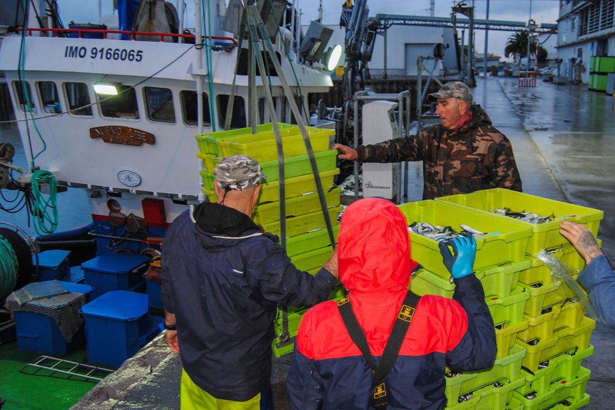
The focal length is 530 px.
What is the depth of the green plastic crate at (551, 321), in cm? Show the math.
Edges: (517, 335), (584, 311)
Real span ≈ 40.8 cm
Span in the image = √((584 - 517)² + (335 - 311)²) = 71 px
Distance = focal length × real span / span in the image = 530 × 40.8 / 71 = 304.6 cm
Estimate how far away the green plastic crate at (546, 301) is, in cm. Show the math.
Edges: (524, 310), (576, 301)
Real span ≈ 29.2 cm
Span in the image = √((576 - 524)² + (310 - 301)²) = 53 px
Distance = focal length × real span / span in the image = 530 × 29.2 / 53 = 292.0 cm
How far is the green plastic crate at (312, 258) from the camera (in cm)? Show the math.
Edges: (292, 262), (333, 250)
Real span ≈ 36.0 cm
Span in the image = √((333 - 292)² + (262 - 250)²) = 43 px
Distance = focal length × real span / span in the image = 530 × 36.0 / 43 = 443.7 cm
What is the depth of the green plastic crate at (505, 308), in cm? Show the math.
Edges: (489, 309), (529, 294)
Real span ≈ 23.1 cm
Span in the image = √((529 - 489)² + (309 - 294)²) = 43 px
Distance = focal length × real span / span in the image = 530 × 23.1 / 43 = 284.7 cm
